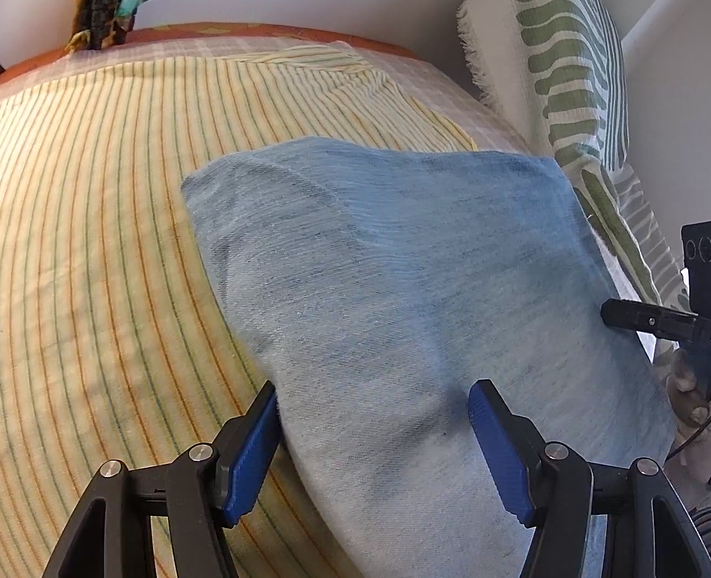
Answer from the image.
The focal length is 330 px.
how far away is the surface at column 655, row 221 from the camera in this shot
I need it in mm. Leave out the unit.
679
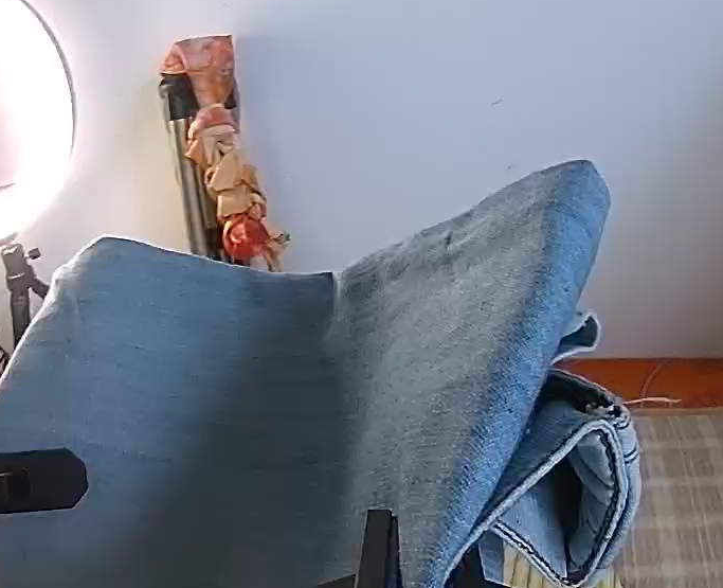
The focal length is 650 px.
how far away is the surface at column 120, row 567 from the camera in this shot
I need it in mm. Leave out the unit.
174
